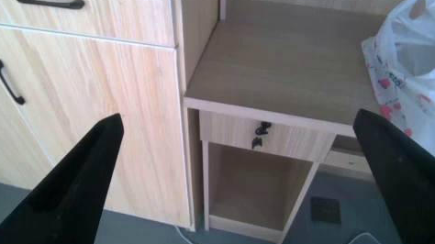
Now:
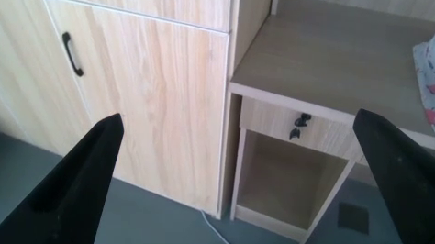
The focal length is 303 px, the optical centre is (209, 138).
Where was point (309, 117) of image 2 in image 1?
[269, 125]
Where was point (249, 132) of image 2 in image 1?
[211, 144]
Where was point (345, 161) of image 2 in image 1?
[310, 163]
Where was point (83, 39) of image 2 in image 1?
[18, 65]
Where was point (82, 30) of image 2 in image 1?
[15, 56]
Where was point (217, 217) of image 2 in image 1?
[192, 230]
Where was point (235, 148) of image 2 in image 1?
[200, 159]
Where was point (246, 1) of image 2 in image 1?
[190, 12]
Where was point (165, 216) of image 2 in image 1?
[137, 236]
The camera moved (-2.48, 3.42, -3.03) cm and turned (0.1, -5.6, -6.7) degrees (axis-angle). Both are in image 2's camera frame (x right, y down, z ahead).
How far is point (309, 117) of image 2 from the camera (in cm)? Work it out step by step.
In image 1: (269, 125)
Lens distortion: small
Corrected for the turn = (269, 125) rotated by (-0.1, 5.6, 6.7) degrees = (302, 134)
Shift in y = 134 - 117 = 17 px
Pixels from centre = 134 - 138 = -4 px
Depth = (focal length * move down - pixels from centre * move ahead) / shift = (303 * 3.42 - (-4) * (-3.03)) / 17 = (1036.26 - 12.12) / 17 = 1024.14 / 17 = 60.2 cm
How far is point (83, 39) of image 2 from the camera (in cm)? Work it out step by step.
In image 1: (18, 65)
Lens distortion: small
Corrected for the turn = (18, 65) rotated by (-0.1, 5.6, 6.7) degrees = (66, 50)
Shift in x = 66 - 83 = -17 px
Pixels from centre = 66 - 209 = -143 px
Depth = (focal length * move right - pixels from centre * move ahead) / shift = (303 * (-2.48) - (-143) * (-3.03)) / (-17) = (-751.44 - 433.29) / (-17) = -1184.73 / (-17) = 69.7 cm
